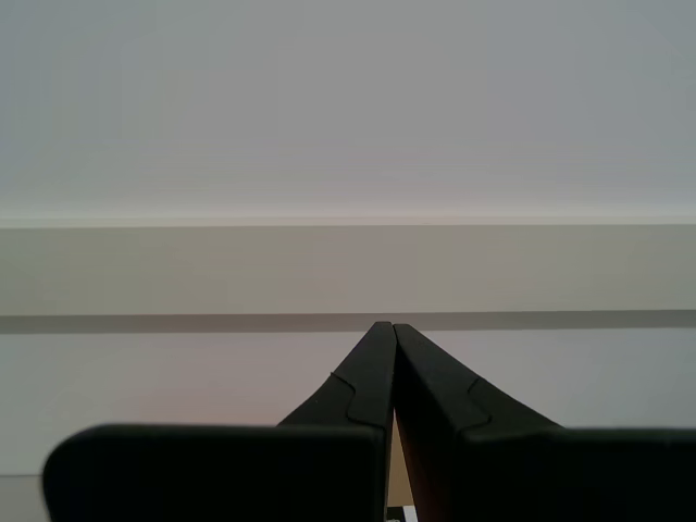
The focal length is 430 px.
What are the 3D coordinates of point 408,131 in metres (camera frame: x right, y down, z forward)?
(0.056, -0.119, 0.394)

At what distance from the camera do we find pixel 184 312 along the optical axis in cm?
45.6

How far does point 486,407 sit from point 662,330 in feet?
1.682

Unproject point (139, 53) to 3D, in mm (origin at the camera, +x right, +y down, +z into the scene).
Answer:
(-180, -179, 369)

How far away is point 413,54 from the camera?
0.367m

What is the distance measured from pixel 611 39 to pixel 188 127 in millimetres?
378

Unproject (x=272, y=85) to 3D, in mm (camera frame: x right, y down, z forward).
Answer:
(-66, -155, 378)

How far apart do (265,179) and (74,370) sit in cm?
30.2

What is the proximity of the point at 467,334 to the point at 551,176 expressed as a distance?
0.182m

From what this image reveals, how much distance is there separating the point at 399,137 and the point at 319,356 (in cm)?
24.0

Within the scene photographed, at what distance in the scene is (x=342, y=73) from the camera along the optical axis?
37.4 cm

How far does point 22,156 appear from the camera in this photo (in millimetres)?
407

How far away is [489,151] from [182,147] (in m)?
0.288

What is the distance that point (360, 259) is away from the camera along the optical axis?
0.429 meters

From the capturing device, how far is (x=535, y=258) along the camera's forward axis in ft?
1.398

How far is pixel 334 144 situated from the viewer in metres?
0.399

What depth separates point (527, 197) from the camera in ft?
1.370

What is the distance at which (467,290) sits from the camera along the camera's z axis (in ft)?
1.453
